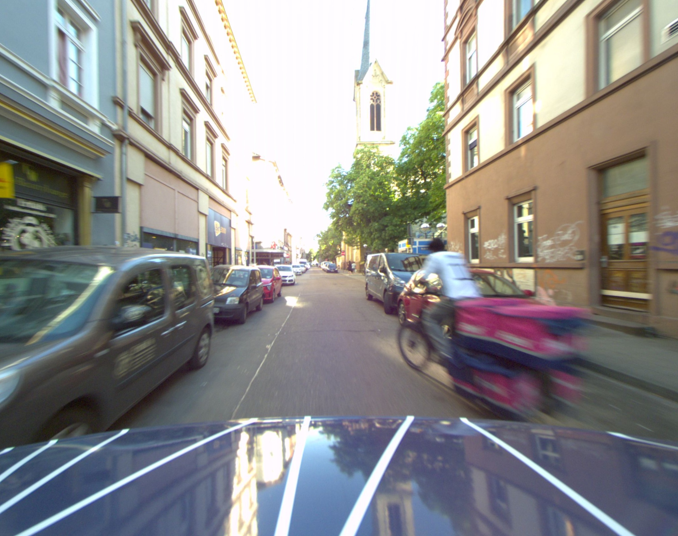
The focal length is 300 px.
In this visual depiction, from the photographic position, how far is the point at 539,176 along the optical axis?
913 centimetres

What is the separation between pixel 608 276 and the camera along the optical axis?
749 centimetres

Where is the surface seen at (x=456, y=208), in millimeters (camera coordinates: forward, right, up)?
(14244, 5130, 2667)

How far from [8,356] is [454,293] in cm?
387

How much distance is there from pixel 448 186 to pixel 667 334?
10.0 meters

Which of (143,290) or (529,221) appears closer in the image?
(143,290)

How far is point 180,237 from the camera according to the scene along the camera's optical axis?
11.4 metres

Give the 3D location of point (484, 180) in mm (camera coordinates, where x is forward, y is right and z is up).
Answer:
(11925, 5297, 3257)

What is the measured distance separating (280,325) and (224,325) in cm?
152

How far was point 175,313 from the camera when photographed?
13.3ft

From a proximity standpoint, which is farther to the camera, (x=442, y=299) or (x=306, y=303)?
(x=306, y=303)

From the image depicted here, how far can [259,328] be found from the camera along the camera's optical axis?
26.1ft

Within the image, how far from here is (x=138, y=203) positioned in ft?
28.0

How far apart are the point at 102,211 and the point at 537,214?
1144 centimetres

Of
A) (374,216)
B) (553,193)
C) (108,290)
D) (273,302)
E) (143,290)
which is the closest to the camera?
(108,290)

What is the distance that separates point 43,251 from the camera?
259 inches

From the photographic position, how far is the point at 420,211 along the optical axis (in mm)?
26630

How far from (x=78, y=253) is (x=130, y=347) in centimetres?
597

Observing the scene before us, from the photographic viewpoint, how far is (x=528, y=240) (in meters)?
10.7

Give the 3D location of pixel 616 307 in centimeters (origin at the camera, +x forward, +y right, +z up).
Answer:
(735, 596, -85)

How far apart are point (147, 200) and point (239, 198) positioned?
1281 cm

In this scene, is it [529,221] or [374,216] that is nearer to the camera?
[529,221]

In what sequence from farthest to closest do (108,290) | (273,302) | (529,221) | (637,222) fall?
(273,302), (529,221), (637,222), (108,290)
